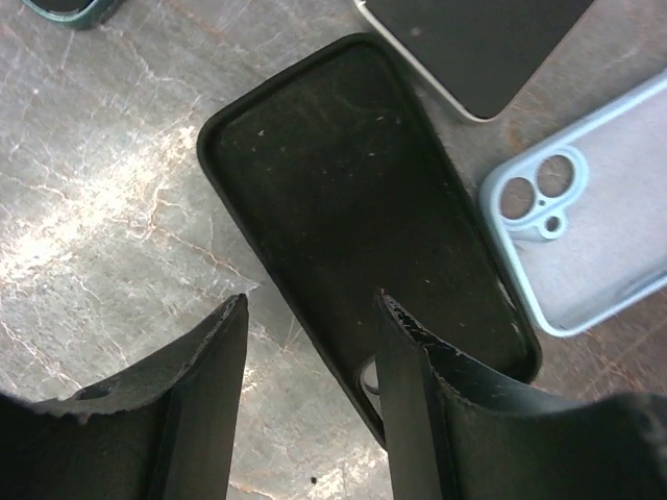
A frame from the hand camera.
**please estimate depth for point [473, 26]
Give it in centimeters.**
Maybe 15.9 centimeters.

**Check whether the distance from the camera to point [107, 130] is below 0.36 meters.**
Yes.

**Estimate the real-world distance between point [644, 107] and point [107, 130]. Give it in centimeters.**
Somewhere around 20.0 centimeters.

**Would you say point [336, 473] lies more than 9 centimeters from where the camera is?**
Yes.

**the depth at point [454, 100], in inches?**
Depth: 6.4 inches.

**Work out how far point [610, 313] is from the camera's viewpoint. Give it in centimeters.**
About 18.7 centimeters.

